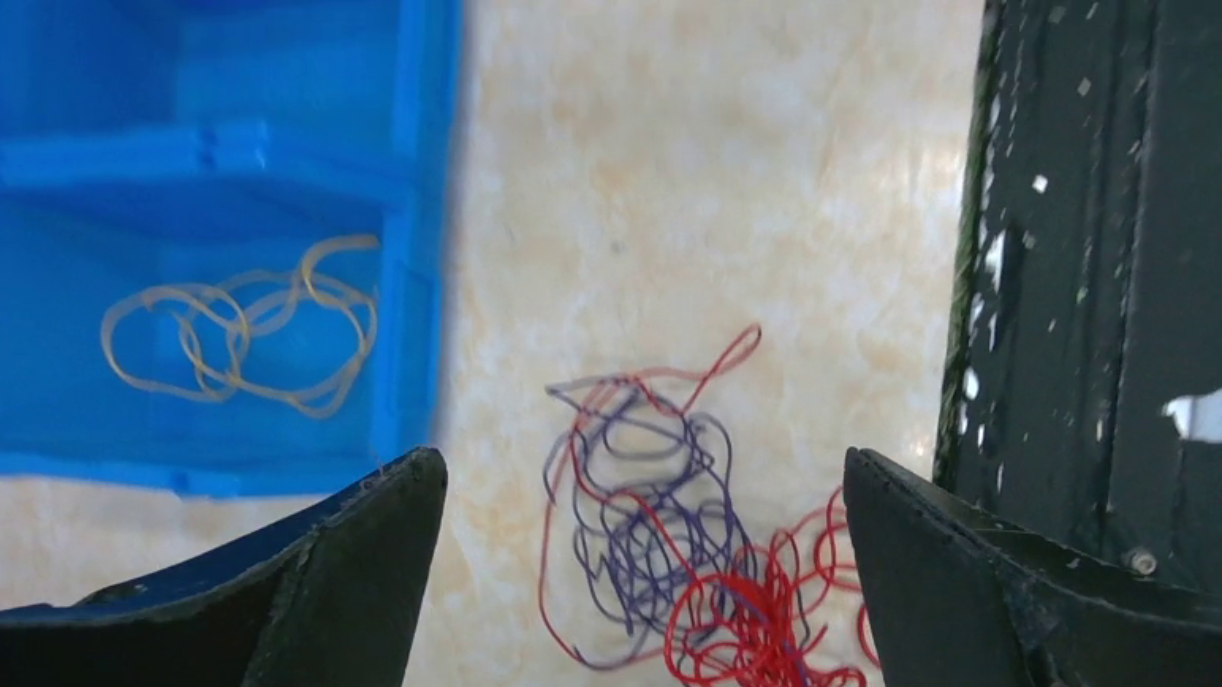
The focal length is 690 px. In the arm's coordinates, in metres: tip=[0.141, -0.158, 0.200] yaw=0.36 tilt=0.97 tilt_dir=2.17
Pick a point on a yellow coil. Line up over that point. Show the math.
Yellow coil: at (307, 285)
Going straight down, the gripper lands at: (776, 443)
Error right in the picture: about -0.272 m
Error up in the picture: about 0.092 m
Picture right, in the arm's axes = (cos(yaw), sin(yaw)) = (cos(0.36), sin(0.36)) = (0.936, 0.352)
Picture up, in the arm's axes = (-sin(yaw), cos(yaw)) = (-0.352, 0.936)
Move = error right * picture right + error up * picture up = -0.272 * (0.936, 0.352) + 0.092 * (-0.352, 0.936) = (-0.287, -0.010) m
Goal = tip + move = (0.141, -0.158) + (-0.287, -0.010) = (-0.146, -0.168) m
Length of the move = sqrt((-0.287)^2 + (-0.010)^2) = 0.287 m
Lined up before the move (within 0.02 m)? 0.287 >= 0.02, so no
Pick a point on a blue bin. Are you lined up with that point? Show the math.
Blue bin: at (200, 133)
Going straight down, the gripper lands at: (776, 443)
Error right in the picture: about -0.232 m
Error up in the picture: about 0.138 m
Picture right, in the arm's axes = (cos(yaw), sin(yaw)) = (cos(0.36), sin(0.36)) = (0.936, 0.352)
Picture up, in the arm's axes = (-sin(yaw), cos(yaw)) = (-0.352, 0.936)
Move = error right * picture right + error up * picture up = -0.232 * (0.936, 0.352) + 0.138 * (-0.352, 0.936) = (-0.266, 0.048) m
Goal = tip + move = (0.141, -0.158) + (-0.266, 0.048) = (-0.125, -0.110) m
Length of the move = sqrt((-0.266)^2 + 0.048^2) = 0.270 m
Lined up (within 0.02 m)? 0.270 >= 0.02, so no
